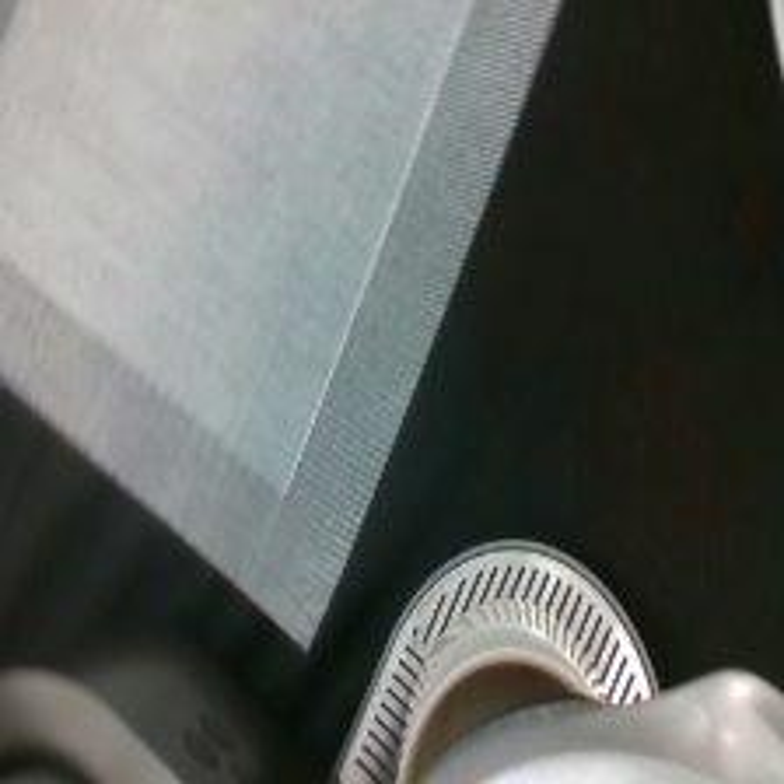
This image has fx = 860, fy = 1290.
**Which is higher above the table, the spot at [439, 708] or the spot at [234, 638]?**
the spot at [439, 708]

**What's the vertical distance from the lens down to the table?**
about 0.460 meters

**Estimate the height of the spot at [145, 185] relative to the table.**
about 0.000 meters

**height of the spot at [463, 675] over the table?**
about 0.113 meters

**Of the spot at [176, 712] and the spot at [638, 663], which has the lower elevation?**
the spot at [638, 663]

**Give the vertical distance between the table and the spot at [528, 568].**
about 0.024 meters

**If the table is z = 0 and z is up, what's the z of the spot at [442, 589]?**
about 0.024 meters

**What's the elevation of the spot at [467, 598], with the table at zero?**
about 0.025 meters

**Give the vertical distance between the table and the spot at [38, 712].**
about 0.133 meters

